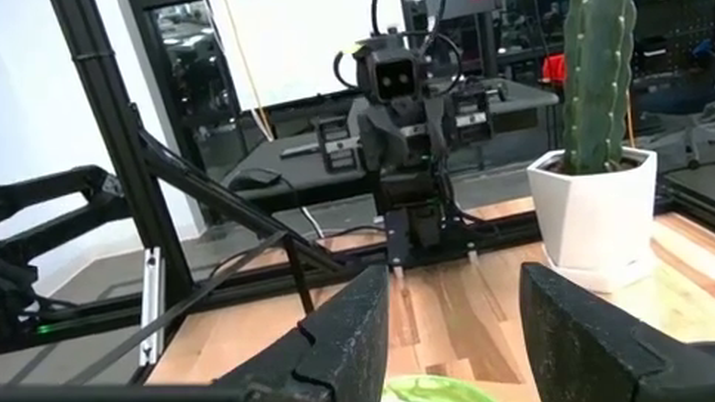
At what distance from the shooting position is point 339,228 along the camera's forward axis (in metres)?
0.969

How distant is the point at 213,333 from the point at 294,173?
542 millimetres

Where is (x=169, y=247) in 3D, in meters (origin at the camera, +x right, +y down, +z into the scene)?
(-0.255, 0.064, 0.685)

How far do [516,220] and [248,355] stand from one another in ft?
1.405

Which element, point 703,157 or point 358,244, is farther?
point 703,157

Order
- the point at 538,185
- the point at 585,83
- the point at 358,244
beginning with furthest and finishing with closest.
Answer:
1. the point at 358,244
2. the point at 538,185
3. the point at 585,83

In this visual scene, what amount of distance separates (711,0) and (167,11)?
333.8 cm

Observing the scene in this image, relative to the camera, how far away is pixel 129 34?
3444mm

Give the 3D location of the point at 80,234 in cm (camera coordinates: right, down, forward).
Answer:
(-41.9, 5.1, 77.5)

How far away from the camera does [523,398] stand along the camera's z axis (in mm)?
346

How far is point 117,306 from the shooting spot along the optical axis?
29.77 inches

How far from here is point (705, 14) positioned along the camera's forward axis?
6.471ft

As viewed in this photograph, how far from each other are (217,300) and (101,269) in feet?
9.830

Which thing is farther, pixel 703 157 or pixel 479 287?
pixel 703 157

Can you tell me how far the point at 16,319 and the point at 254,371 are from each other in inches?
32.40

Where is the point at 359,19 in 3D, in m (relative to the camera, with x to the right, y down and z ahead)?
(0.025, -1.261, 3.332)

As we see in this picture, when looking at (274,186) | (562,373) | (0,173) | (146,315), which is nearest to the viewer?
(562,373)

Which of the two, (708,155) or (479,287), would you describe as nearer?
(479,287)

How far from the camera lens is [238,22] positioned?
3429 millimetres

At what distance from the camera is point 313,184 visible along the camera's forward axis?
1.032 metres

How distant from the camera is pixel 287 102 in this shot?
3.553 m

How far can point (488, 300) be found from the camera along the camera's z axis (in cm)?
56.1

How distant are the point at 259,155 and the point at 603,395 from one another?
1406mm
